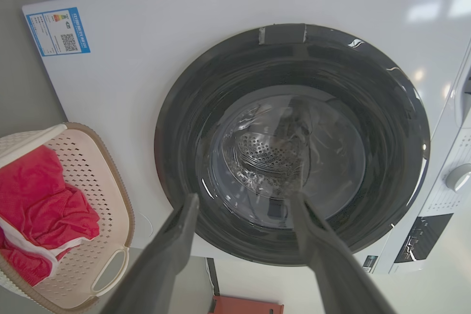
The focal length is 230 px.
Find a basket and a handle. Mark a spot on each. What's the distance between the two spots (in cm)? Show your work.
Basket: pixel (66, 294), depth ≈ 41.1 cm
Handle: pixel (98, 293), depth ≈ 42.7 cm
Gap in the image plane ≈ 5.1 cm
Depth gap = 42.7 − 41.1 = 1.6 cm
Total distance = √(gap in the image plane² + depth gap²) = √(5.1² + 1.6²) = 5.3 cm
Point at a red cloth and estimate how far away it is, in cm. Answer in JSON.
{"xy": [40, 204], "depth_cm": 41.3}
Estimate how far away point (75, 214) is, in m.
0.44
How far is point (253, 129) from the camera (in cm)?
45.8
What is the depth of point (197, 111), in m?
0.41
